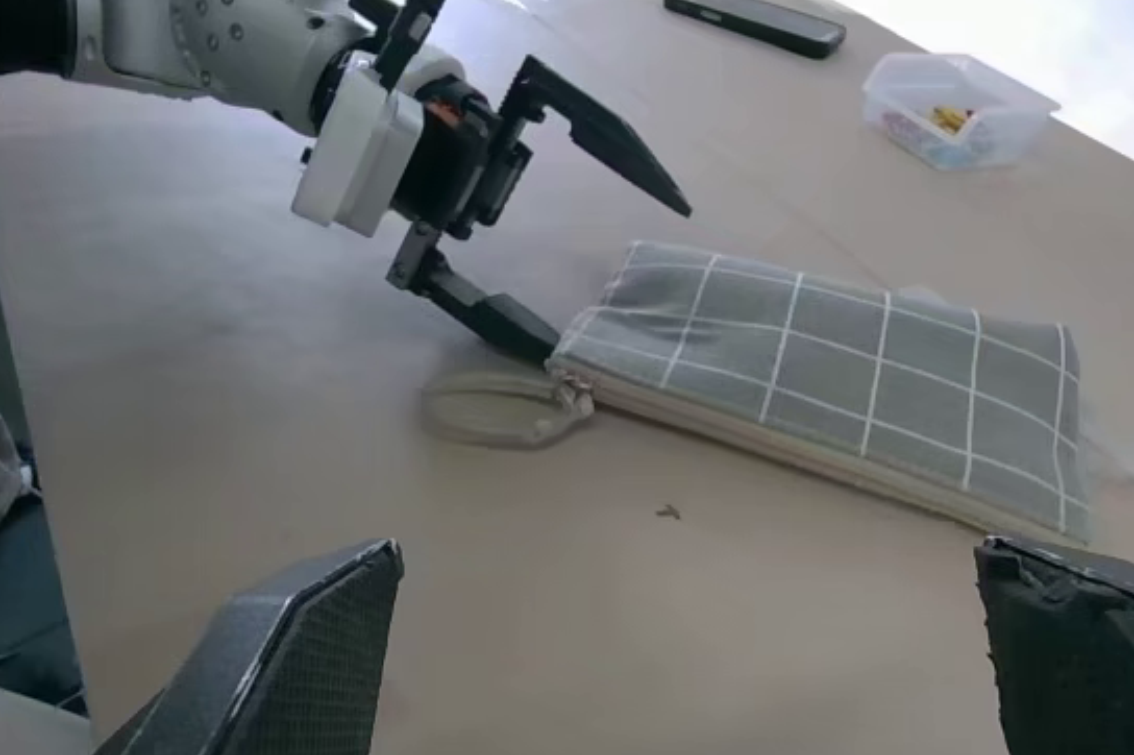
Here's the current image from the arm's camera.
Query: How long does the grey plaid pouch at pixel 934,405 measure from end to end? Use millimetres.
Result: Judging from the image, the grey plaid pouch at pixel 934,405 is about 216 millimetres long.
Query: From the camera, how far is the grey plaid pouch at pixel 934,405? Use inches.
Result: The grey plaid pouch at pixel 934,405 lies at roughly 13.0 inches from the camera.
